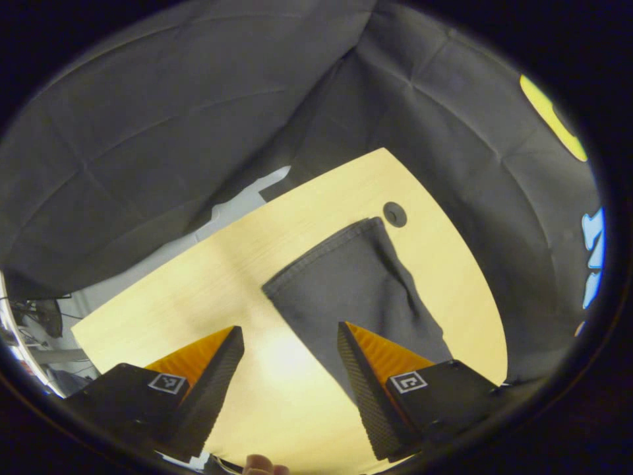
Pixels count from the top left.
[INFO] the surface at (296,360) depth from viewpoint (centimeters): 25.4
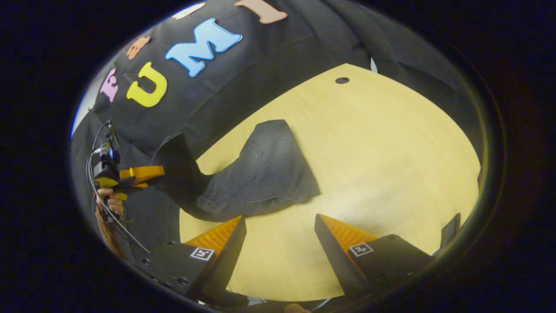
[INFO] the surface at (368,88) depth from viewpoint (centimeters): 28.0
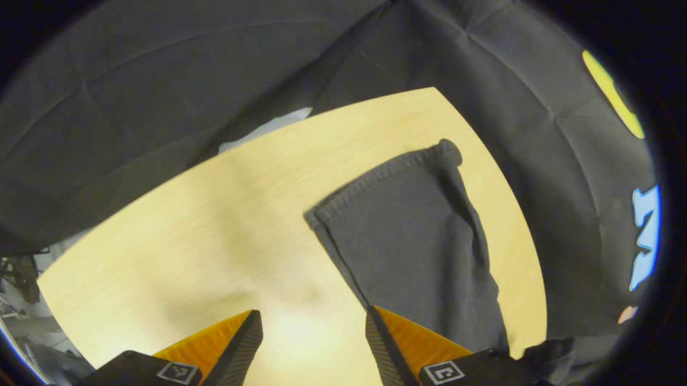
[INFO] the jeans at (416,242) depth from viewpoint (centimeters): 28.6
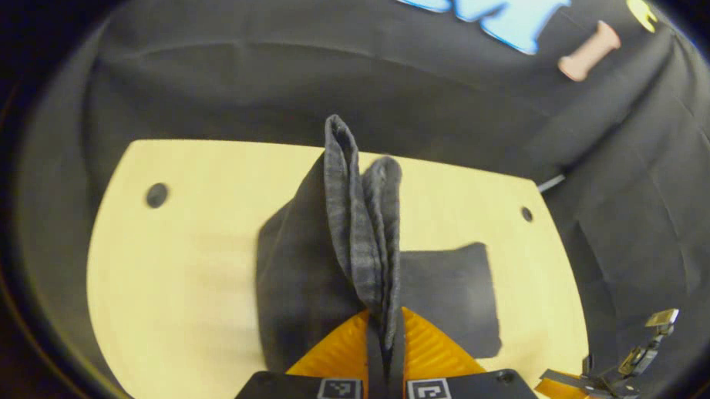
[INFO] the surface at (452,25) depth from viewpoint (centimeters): 43.1
